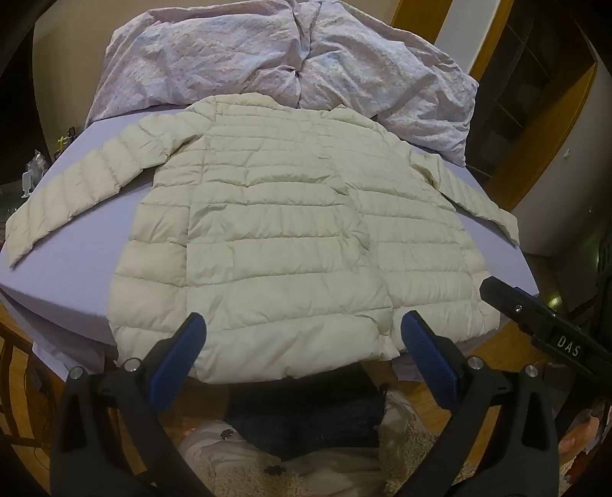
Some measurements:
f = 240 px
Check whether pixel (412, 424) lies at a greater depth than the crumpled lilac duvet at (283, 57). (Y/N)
N.
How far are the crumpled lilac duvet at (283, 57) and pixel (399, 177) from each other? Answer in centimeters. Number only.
41.3
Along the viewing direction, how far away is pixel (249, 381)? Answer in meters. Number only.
0.174
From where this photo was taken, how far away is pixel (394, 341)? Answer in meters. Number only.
0.211
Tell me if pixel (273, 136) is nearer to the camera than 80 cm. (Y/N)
Y.
